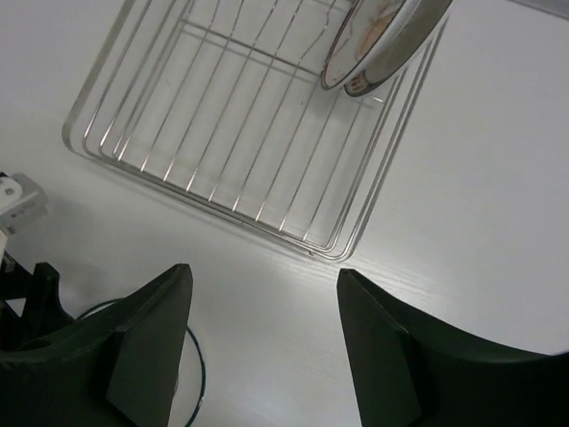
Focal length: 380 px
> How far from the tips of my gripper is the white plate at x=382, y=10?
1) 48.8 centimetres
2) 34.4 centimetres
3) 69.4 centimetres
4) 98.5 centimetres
2)
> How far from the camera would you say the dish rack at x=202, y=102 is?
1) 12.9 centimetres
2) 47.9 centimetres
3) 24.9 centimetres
2)
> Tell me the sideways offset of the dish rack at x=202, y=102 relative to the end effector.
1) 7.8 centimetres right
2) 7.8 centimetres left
2)
